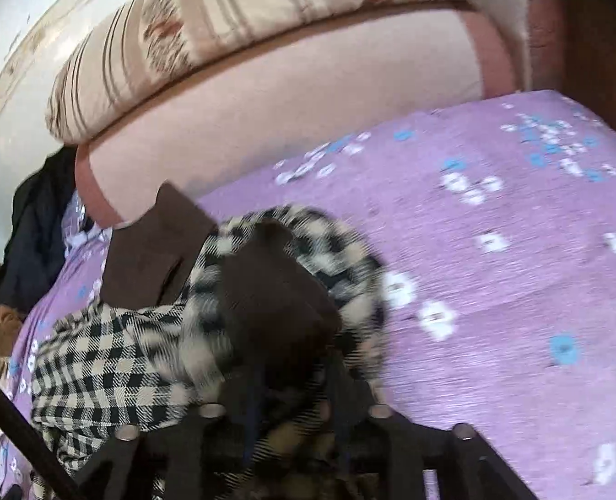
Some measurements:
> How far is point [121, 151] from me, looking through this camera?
It's about 34 cm away.
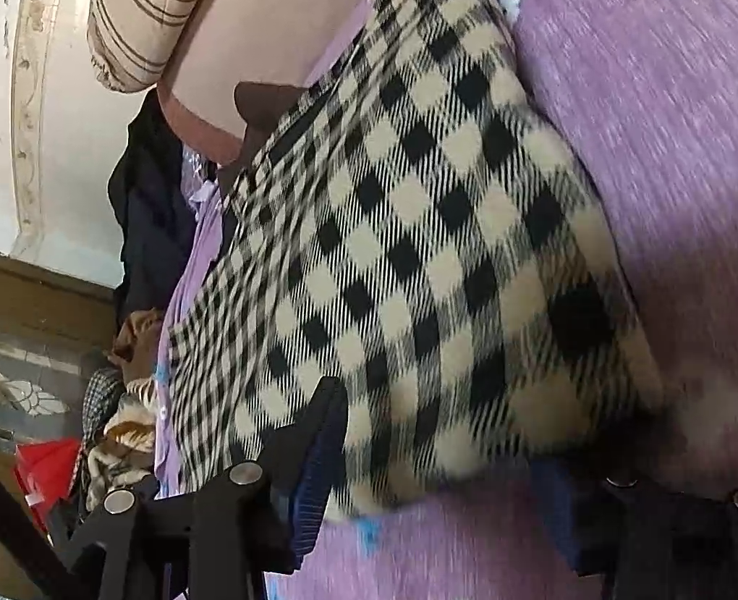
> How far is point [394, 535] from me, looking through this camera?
It's about 15 cm away.
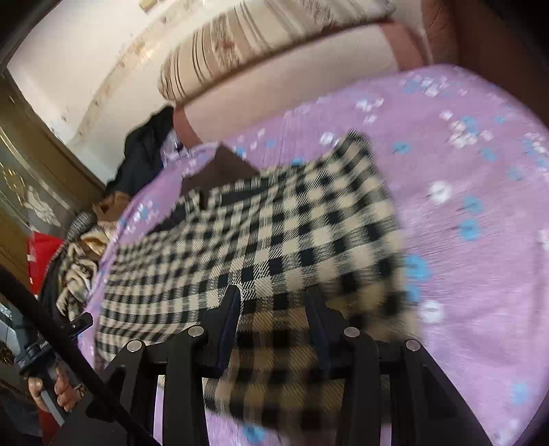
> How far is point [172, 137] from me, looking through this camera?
It's about 69 cm away.
